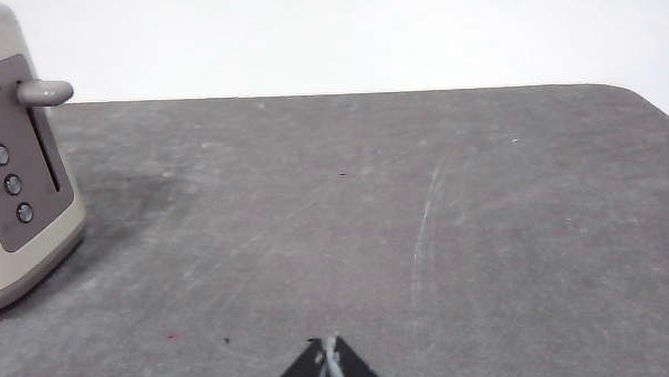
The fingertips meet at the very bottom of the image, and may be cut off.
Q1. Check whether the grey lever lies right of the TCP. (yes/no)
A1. No

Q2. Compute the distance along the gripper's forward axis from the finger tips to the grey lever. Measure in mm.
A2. 240 millimetres

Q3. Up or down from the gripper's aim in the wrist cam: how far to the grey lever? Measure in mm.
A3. Up: 51 millimetres

